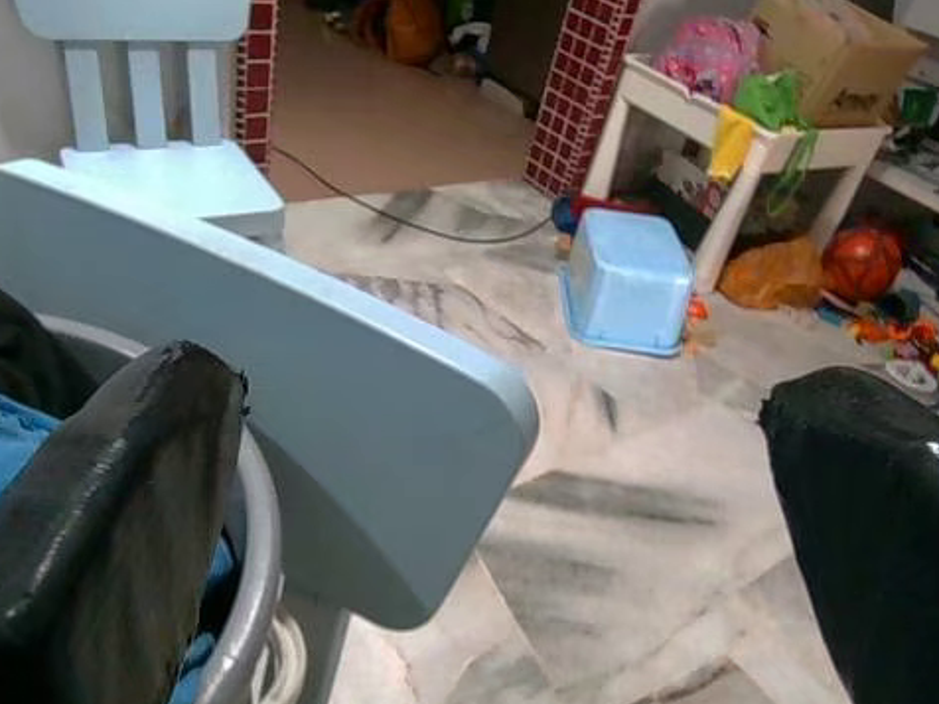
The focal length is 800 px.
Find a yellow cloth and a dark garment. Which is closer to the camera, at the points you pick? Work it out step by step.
Yellow cloth: pixel (734, 129), depth ≈ 169.8 cm
Dark garment: pixel (2, 352), depth ≈ 40.9 cm
Comparison: 40.9 < 169.8
Closer: dark garment
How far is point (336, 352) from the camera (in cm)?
41.7
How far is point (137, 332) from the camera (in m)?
0.465
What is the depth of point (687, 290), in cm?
156.6
